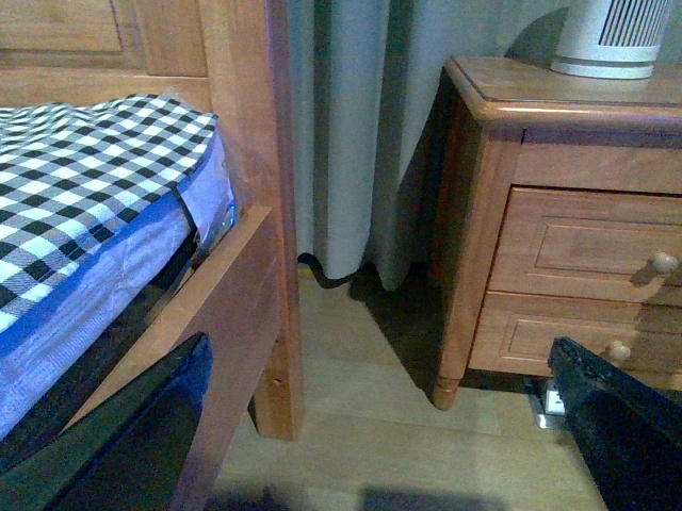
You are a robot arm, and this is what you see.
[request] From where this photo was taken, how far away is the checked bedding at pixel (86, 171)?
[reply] 25.8 cm from the camera.
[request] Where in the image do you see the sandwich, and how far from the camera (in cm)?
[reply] I don't see the sandwich anywhere in the frame.
